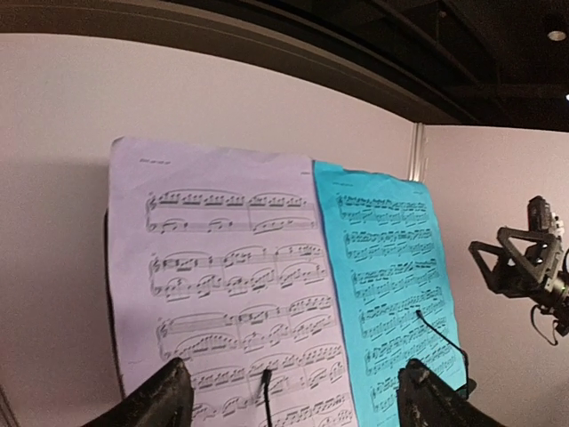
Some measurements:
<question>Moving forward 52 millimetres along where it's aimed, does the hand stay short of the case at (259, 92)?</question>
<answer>Case not found</answer>
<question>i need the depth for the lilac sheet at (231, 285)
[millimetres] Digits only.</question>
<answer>221</answer>
